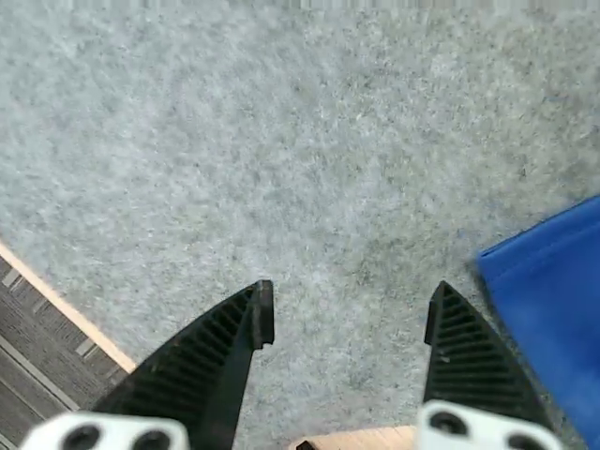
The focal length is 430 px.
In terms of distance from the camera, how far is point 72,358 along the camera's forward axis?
0.85 m

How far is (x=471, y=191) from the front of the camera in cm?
17.2

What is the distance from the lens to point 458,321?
4.23 inches

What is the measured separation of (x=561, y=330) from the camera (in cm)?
18.1

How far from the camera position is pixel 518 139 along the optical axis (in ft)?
0.54

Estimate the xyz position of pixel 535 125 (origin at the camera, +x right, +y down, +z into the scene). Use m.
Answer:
(0.094, -0.037, 0.164)

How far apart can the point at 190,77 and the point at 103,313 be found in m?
0.11

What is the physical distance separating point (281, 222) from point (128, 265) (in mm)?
72

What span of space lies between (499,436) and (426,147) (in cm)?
12.0

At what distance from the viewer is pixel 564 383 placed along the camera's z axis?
0.18 metres

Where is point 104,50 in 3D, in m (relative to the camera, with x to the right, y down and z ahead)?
(-0.074, -0.068, 0.171)

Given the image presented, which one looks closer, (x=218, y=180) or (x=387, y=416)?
(x=218, y=180)

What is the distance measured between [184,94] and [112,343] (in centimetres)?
11.9

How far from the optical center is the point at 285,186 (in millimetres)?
178

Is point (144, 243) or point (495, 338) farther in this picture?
point (144, 243)

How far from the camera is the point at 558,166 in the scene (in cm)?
16.7

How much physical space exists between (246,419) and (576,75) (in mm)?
202

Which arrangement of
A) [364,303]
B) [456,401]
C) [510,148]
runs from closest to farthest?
1. [456,401]
2. [510,148]
3. [364,303]

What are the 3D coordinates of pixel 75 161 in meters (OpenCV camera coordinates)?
(-0.091, -0.025, 0.183)

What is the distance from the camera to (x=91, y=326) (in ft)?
0.65

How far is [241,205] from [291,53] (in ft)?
0.21

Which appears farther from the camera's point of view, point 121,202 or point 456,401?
point 121,202

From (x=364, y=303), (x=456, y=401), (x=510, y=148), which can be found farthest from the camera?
(x=364, y=303)
